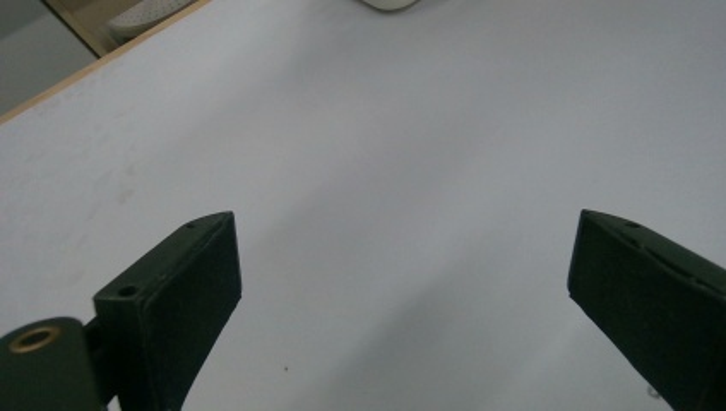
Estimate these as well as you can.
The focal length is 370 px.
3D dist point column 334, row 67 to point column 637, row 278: 0.22 meters.
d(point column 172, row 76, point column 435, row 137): 0.23 meters.
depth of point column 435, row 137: 0.20 meters.
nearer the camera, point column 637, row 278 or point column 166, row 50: Point column 637, row 278.
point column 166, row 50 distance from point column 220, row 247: 0.31 meters.
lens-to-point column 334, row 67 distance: 0.25 meters.
